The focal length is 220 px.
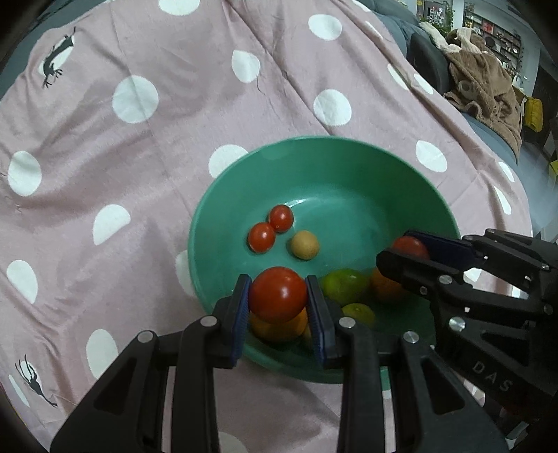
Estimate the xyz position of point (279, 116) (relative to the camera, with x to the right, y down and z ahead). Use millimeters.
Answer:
(1, -190, 329)

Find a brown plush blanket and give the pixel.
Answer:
[484,87]

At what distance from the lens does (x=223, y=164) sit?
307 mm

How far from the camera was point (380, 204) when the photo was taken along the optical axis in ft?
0.71

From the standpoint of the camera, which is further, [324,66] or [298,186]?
[324,66]

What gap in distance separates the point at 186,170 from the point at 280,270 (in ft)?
0.85

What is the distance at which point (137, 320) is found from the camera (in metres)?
0.18

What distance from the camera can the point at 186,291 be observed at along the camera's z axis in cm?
16.3

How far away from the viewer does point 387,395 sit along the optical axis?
120 mm

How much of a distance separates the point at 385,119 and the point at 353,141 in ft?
0.63

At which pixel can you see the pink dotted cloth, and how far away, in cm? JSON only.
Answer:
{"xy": [195, 115], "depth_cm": 28.1}

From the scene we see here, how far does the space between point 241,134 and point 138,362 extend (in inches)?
13.19

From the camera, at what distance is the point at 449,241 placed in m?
0.10

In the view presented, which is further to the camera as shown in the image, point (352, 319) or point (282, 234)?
point (282, 234)

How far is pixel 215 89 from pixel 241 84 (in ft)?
0.17

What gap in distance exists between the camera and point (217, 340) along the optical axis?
7.2 centimetres

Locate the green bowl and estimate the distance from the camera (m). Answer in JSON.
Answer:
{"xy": [348, 153], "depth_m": 0.202}

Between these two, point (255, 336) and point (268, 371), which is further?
point (255, 336)

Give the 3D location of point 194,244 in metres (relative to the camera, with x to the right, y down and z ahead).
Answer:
(-0.057, 0.011, 0.135)

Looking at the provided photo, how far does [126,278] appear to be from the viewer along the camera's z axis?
0.20 m
